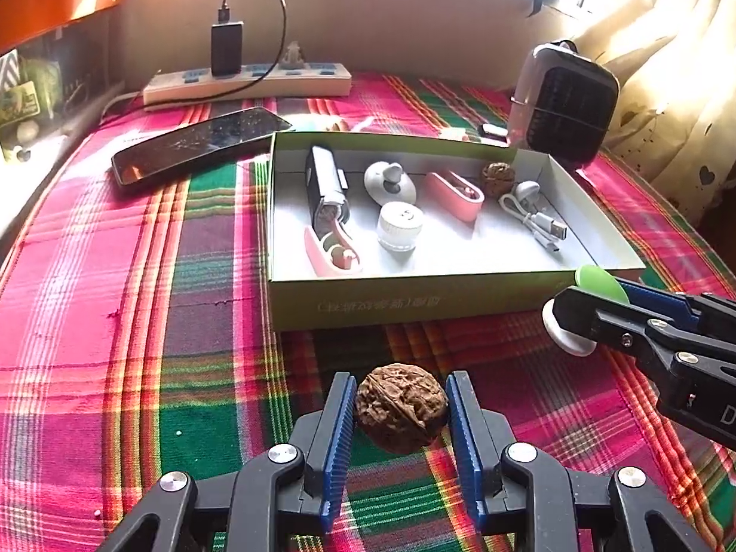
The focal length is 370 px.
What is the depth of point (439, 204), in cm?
26.6
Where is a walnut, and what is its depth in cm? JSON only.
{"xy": [402, 408], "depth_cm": 10.2}
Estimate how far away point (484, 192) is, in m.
0.29
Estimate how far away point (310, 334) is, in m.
0.17
